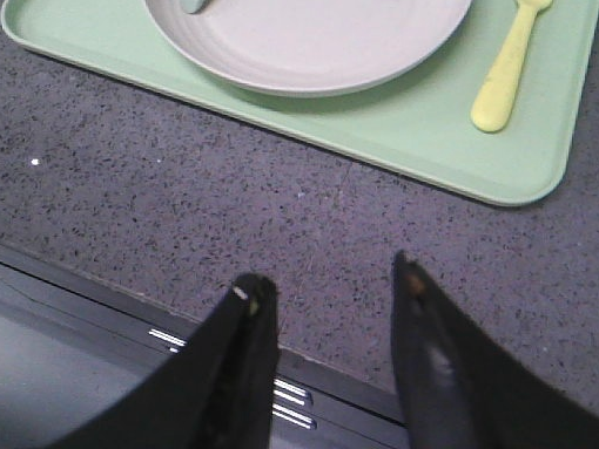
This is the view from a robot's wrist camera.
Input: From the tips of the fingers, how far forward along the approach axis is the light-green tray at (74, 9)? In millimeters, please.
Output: Approx. 315 millimetres.
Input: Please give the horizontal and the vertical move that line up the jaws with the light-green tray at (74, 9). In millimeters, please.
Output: Left 176 millimetres, up 23 millimetres.
